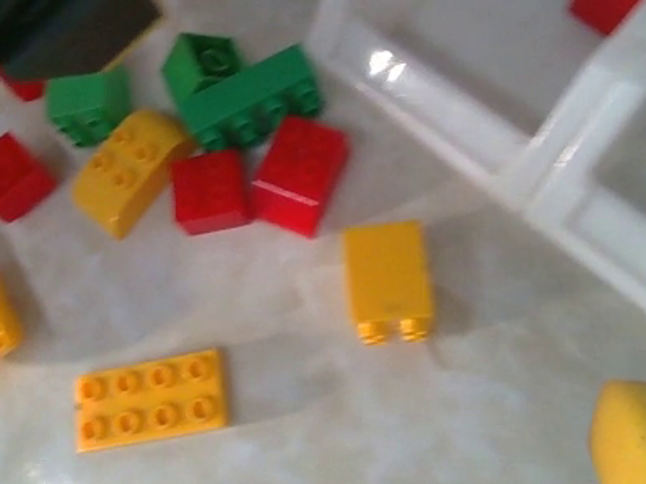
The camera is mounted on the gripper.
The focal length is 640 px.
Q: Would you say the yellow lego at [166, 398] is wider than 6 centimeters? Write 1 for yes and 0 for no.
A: 0
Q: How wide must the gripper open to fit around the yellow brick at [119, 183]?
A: 3.7 centimeters
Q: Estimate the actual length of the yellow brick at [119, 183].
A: 6.0 centimeters
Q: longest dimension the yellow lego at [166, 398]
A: 6.4 centimeters
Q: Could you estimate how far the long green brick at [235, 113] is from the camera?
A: 29.1 centimeters
